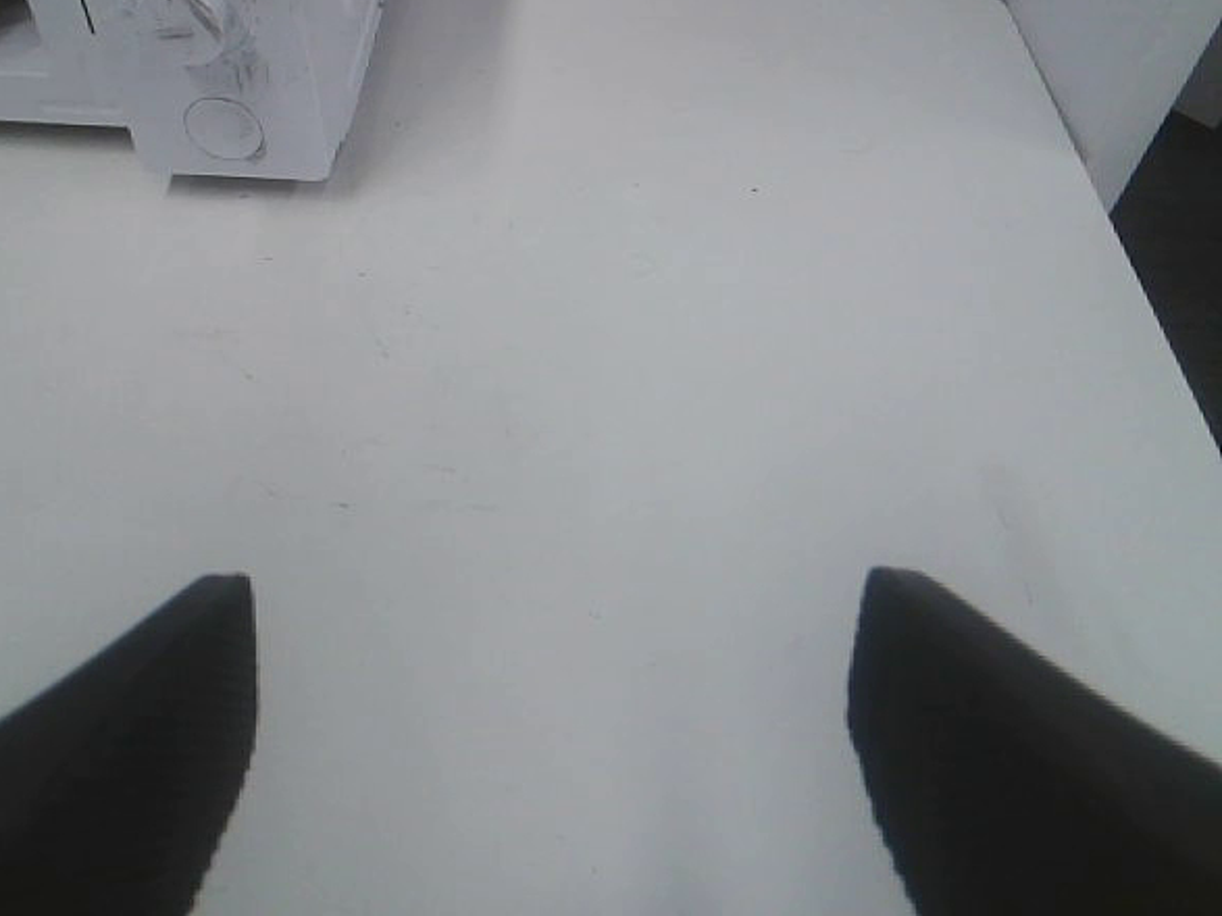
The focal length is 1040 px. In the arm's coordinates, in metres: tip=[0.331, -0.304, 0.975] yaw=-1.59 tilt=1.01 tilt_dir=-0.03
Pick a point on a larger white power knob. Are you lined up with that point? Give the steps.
Larger white power knob: at (184, 15)
Where the gripper would land if it went straight down: below the image
Error right in the image ≈ -0.144 m
Error up in the image ≈ 0.331 m
Image right, in the arm's axes = (cos(yaw), sin(yaw)) = (cos(-1.59), sin(-1.59)) = (-0.019, -1.000)
Image up, in the arm's axes = (-sin(yaw), cos(yaw)) = (1.000, -0.019)
Move = error right × image right + error up × image up = -0.144 × (-0.019, -1.000) + 0.331 × (1.000, -0.019) = (0.334, 0.138) m
Target = tip + move = (0.331, -0.304) + (0.334, 0.138) = (0.665, -0.166) m
Distance to move = √(0.334² + 0.138²) = 0.361 m
Lined up (within 0.02 m)? 0.361 ≥ 0.02, so no
